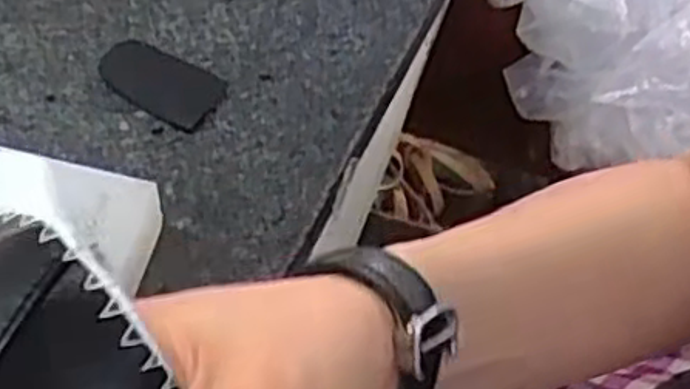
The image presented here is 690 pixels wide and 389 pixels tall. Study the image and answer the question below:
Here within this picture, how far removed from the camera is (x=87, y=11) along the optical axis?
39.7cm

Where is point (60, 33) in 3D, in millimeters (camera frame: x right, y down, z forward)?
(-117, -66, 387)

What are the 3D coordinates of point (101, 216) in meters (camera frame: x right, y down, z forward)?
(-0.080, 0.007, 0.309)

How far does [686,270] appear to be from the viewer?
0.34 metres

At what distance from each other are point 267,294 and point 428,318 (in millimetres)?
39

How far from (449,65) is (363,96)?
0.20 metres

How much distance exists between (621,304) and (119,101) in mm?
199

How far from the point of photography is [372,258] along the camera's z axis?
0.25 meters

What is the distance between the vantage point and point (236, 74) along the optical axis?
15.10 inches

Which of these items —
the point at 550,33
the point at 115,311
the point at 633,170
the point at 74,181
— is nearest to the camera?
the point at 115,311

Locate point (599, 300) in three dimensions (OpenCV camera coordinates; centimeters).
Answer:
(8.5, 3.6, 32.8)

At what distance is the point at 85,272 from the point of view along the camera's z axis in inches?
7.35

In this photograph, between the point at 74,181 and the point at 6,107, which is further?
the point at 6,107

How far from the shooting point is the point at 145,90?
0.37m

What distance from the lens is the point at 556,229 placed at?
32.1cm

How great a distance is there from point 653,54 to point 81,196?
0.35 metres

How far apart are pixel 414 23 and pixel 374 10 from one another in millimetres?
18

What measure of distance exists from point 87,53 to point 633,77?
0.30m

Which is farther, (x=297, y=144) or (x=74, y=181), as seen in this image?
(x=297, y=144)

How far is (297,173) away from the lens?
35.9cm

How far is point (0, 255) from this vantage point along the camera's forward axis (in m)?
0.19

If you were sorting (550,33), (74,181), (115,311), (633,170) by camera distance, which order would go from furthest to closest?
(550,33) > (633,170) > (74,181) > (115,311)

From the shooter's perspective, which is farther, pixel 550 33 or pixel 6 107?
pixel 550 33
